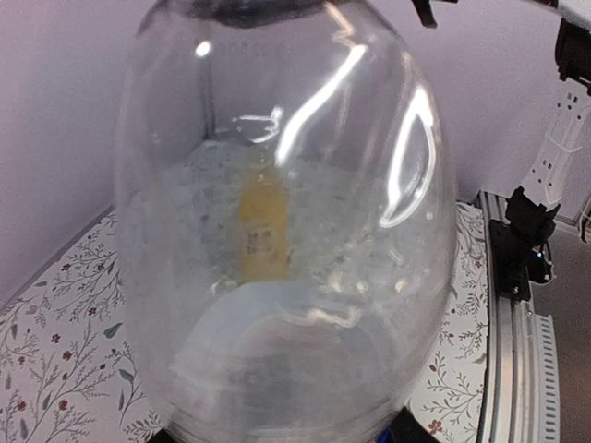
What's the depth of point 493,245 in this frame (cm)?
50.9 centimetres
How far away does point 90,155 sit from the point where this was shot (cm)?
51.8 centimetres
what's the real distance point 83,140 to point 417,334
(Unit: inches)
25.5 inches
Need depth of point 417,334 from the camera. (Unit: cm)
38.3 centimetres
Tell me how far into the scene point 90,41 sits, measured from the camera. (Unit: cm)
42.7 centimetres
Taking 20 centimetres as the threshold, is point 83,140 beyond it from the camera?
yes
